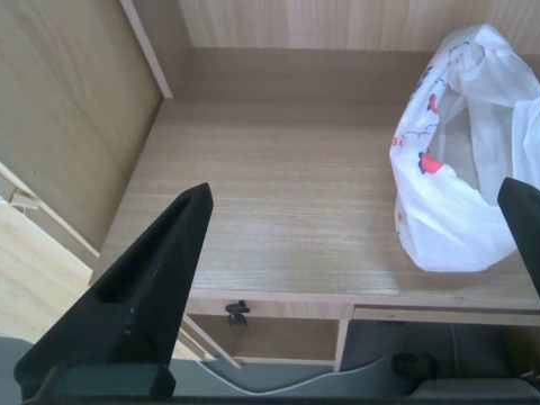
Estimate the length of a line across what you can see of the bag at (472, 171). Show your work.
Actual size ≈ 29.5 cm
Endpoints: (438, 47), (498, 262)
Size in pixels = √((498 - 438)² + (262 - 47)²) = 223 px
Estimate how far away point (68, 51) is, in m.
0.425
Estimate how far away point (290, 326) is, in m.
1.012
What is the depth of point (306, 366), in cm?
106.4
